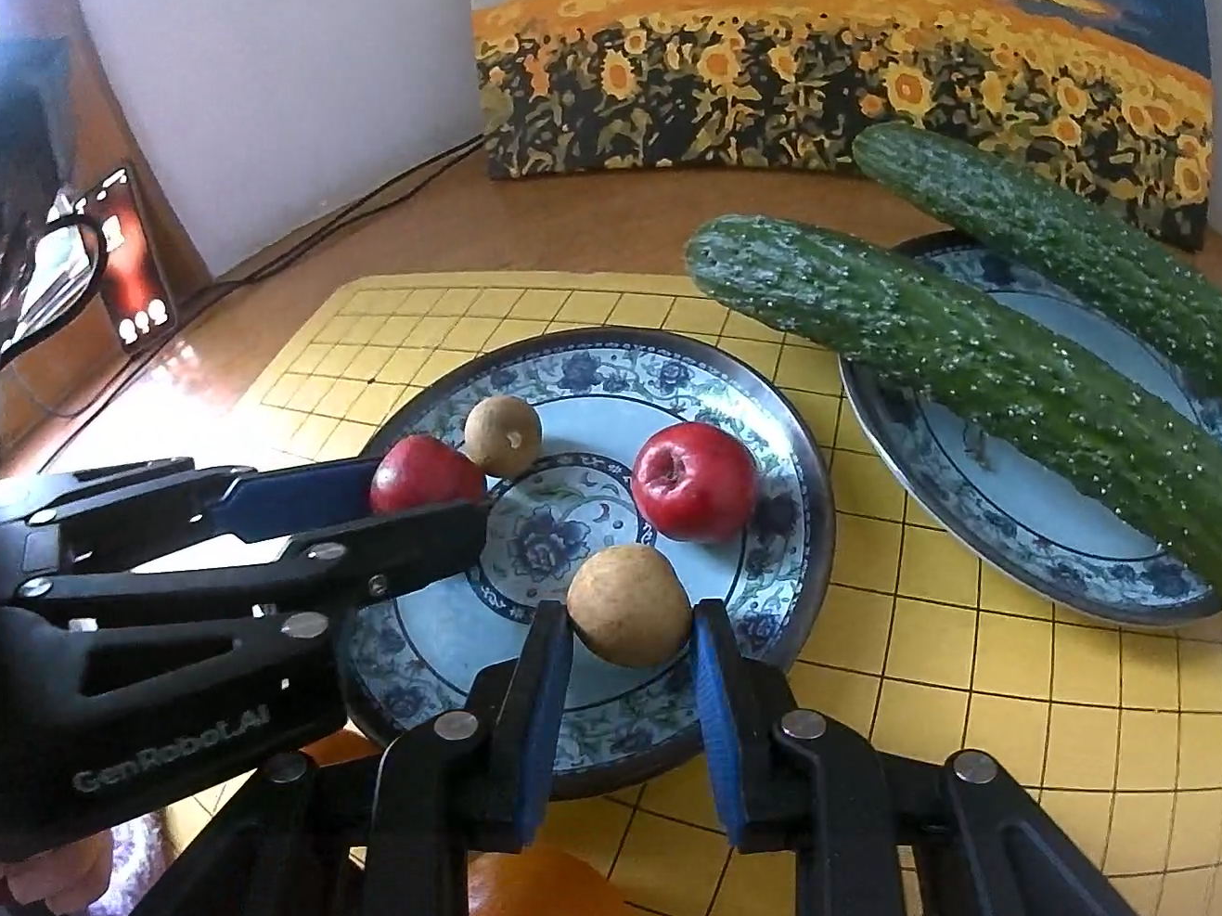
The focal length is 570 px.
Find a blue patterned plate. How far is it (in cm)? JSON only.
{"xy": [782, 423], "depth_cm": 15.6}
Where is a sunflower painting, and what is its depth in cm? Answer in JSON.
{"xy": [838, 15], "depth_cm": 22.9}
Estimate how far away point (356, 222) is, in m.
0.381
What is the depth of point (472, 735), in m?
0.074
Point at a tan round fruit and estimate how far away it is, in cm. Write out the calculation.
Position in the image: (501, 434)
Edges: (474, 407), (532, 465)
Apparent size = sqrt((532 - 474)^2 + (465 - 407)^2) = 82 px
Physical size ≈ 2.5 cm
Distance = focal length * physical size / apparent size = 570 * 2.5 / 82 = 17.4 cm
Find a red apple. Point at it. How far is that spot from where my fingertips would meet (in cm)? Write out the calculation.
Where the fingertips would meet: pixel (639, 628), depth ≈ 12.9 cm
Red apple: pixel (694, 481), depth ≈ 13.0 cm
Forward = object depth - fingertip depth = 13.0 - 12.9 = 0.1 cm
Right of the fingertips ≈ 1.2 cm
Down from the fingertips ≈ -3.4 cm
Distance = sqrt(forward^2 + right^2 + down^2) = sqrt(0.1^2 + 1.2^2 + (-3.4)^2) = 3.6 cm
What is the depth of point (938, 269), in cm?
19.3
